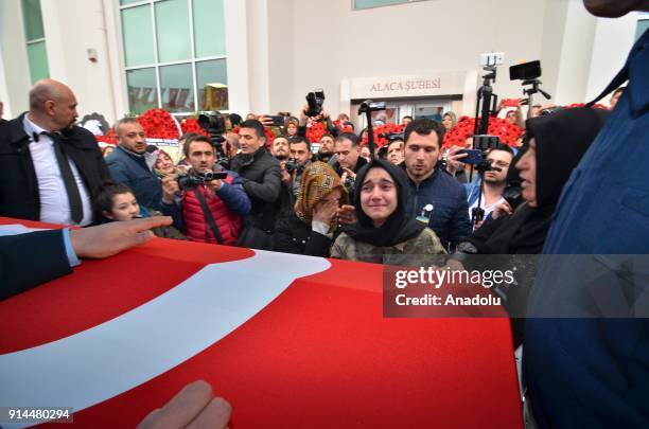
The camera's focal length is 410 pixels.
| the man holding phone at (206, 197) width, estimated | 0.5 m |
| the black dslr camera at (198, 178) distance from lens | 2.5 m |
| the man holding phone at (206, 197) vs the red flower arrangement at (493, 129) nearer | the man holding phone |
